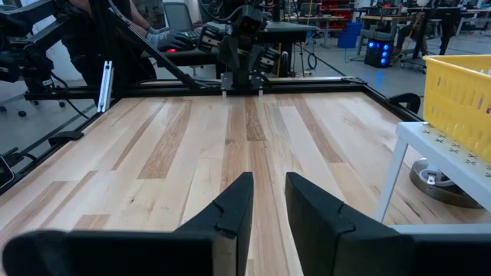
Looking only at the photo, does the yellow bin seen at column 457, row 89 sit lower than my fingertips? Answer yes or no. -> no
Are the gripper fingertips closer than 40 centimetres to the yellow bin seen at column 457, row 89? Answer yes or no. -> yes
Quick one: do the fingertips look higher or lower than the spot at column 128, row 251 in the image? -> higher
